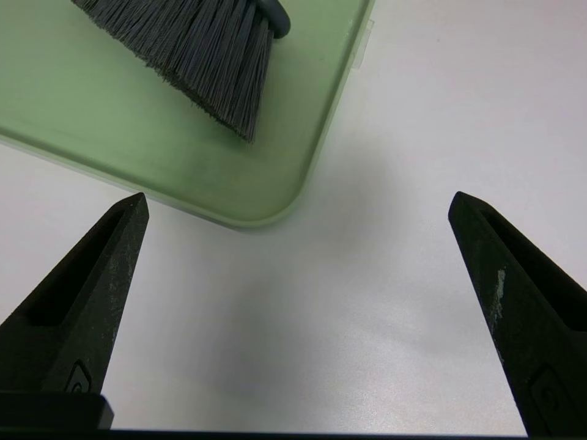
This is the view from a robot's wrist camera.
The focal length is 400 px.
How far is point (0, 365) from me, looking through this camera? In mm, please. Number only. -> 60
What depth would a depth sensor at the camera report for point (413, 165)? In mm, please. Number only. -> 229
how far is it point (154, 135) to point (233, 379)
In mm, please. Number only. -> 153
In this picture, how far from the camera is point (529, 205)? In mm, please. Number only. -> 224
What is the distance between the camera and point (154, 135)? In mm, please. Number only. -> 237
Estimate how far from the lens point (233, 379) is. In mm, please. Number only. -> 225
